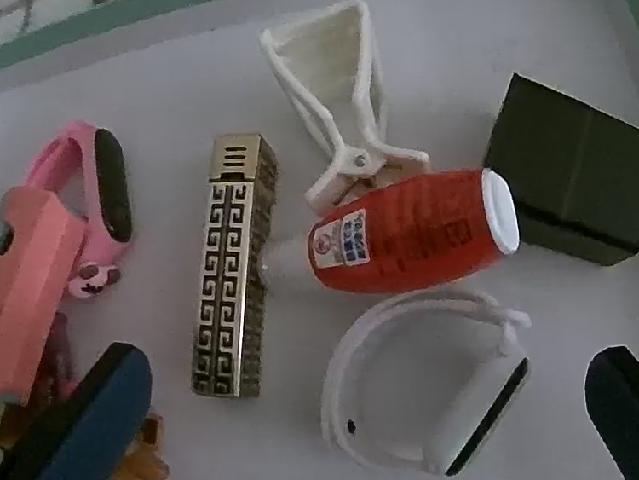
### If this photo were flipped vertically, top to bottom, would the charger at pixel (x=578, y=172) be on the left or right side of the gold patterned bar at pixel (x=228, y=330)?
A. right
B. left
A

### Along the image's horizontal, which way should someone push the gold patterned bar at pixel (x=228, y=330) to move it toward the charger at pixel (x=578, y=172), right or left?
A. right
B. left
A

### If objects were handed over in order from the top of the image to the bottom, which of the gold patterned bar at pixel (x=228, y=330) or the charger at pixel (x=578, y=172) would be handed over last?
A. the gold patterned bar
B. the charger
A

